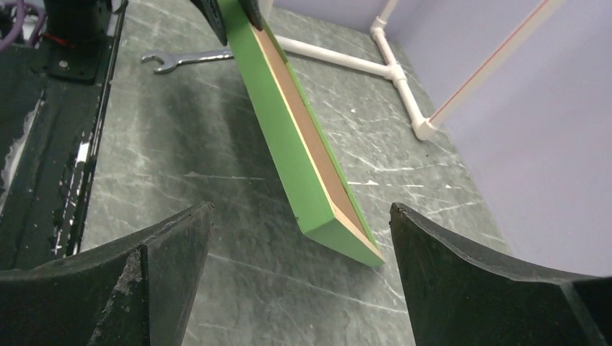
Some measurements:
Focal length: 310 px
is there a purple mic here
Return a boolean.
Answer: false
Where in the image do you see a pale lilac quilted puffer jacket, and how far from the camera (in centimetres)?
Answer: not visible
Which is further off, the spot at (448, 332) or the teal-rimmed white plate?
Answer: not in the image
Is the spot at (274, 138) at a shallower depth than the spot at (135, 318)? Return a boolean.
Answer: false
